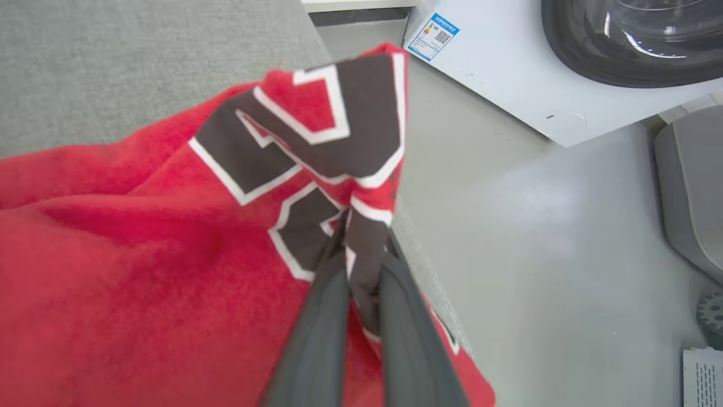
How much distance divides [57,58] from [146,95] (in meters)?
0.036

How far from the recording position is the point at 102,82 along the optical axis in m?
0.111

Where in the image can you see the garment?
(141,254)

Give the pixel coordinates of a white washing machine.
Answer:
(509, 79)

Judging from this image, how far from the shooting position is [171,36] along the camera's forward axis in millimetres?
131

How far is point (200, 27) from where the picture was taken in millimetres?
140

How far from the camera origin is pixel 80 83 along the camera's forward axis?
0.350 ft

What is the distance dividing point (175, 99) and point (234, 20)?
2.51 inches

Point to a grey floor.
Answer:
(536, 237)

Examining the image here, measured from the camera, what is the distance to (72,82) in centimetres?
10.5

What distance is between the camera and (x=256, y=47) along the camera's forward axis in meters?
0.155

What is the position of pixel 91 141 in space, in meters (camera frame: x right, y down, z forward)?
(-0.106, -0.023, 0.104)

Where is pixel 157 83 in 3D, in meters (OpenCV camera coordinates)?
(-0.092, -0.052, 0.121)

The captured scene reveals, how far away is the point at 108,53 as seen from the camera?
115 millimetres

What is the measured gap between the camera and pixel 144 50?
0.401ft
